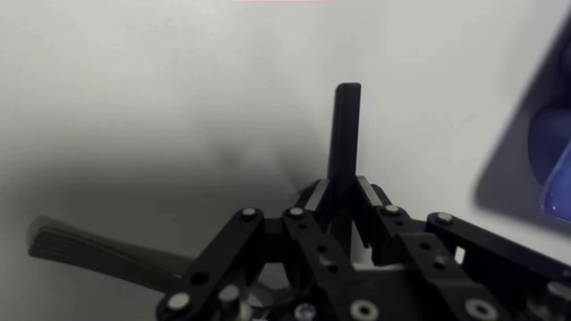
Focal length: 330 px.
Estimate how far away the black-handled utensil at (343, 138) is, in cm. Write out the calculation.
True size: about 5.8 cm
Edge pixels: (339, 195), (348, 82)
Size in pixels = sqrt((348 - 339)^2 + (195 - 82)^2) = 113 px
Depth = focal length * true size / size in pixels = 330 * 5.8 / 113 = 16.9 cm
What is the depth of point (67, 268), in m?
0.147
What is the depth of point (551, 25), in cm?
19.7
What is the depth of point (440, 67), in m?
0.179
